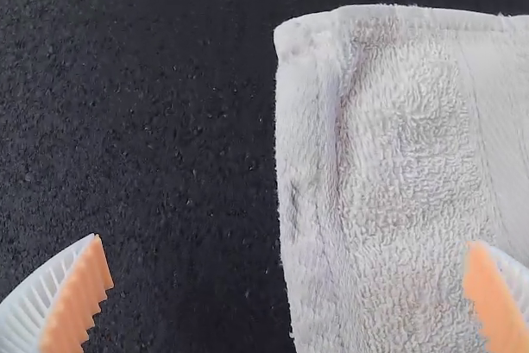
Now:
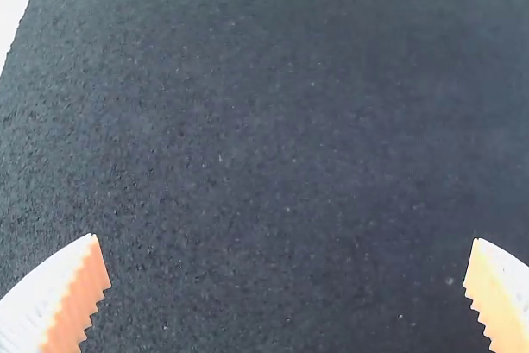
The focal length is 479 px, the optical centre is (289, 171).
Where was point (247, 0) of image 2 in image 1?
out of view
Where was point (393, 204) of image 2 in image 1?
out of view
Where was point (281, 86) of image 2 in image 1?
[133, 190]
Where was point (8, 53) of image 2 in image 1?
out of view
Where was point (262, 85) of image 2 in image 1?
[98, 194]
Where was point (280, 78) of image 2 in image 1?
[129, 170]
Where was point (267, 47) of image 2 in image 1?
[105, 92]
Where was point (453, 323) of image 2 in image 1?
out of view
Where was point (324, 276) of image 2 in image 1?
out of view
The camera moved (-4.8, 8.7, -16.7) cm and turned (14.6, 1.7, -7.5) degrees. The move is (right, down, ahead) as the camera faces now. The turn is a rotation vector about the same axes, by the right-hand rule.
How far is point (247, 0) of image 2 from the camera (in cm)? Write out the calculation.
Match in image 1: out of view, so can't triangulate
Depth by eye: about 33.7 cm
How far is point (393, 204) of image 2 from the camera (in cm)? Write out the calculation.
Match in image 1: out of view, so can't triangulate
Depth by eye: about 26.3 cm
